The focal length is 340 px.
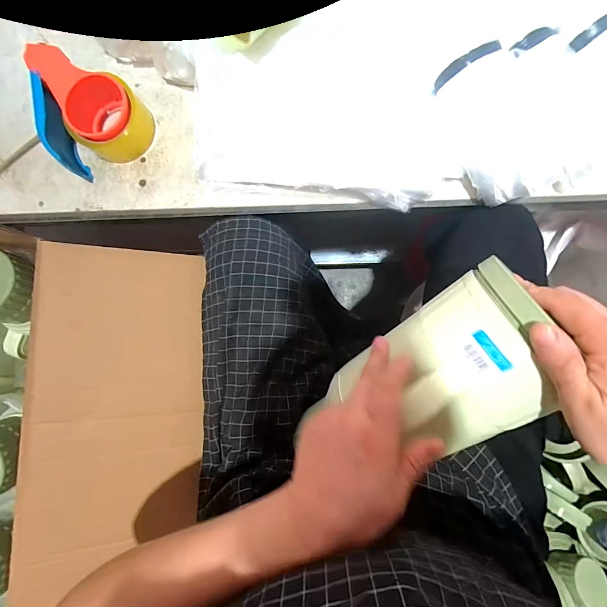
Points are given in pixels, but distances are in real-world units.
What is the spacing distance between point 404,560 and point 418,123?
442mm

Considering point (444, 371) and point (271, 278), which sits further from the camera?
point (271, 278)

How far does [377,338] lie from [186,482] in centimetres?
36.0

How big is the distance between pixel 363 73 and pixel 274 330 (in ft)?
1.100

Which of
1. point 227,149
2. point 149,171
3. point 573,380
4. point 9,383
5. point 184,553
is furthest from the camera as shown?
point 9,383

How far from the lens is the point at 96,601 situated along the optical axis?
10.22 inches

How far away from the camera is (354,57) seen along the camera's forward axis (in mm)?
422

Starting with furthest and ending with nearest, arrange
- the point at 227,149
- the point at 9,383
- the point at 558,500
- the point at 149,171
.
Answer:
the point at 558,500
the point at 9,383
the point at 149,171
the point at 227,149

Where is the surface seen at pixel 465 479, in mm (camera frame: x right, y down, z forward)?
(172, 188, 362)

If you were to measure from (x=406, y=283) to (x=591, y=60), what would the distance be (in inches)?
26.21

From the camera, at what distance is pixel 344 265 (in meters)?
0.915

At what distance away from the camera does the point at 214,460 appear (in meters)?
0.414

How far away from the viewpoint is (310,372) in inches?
17.12

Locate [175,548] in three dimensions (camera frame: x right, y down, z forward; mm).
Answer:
(-102, 196, 271)

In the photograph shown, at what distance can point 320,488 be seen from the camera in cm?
25.4

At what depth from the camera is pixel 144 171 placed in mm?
458

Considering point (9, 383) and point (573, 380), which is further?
point (9, 383)

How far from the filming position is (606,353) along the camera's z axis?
22.0 cm

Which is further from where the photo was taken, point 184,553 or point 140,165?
point 140,165

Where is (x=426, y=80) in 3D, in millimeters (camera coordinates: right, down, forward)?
(147, -267, 406)

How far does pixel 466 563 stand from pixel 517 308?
0.189m

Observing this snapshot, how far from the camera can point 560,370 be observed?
225 millimetres

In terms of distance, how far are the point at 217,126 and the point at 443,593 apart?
0.486m
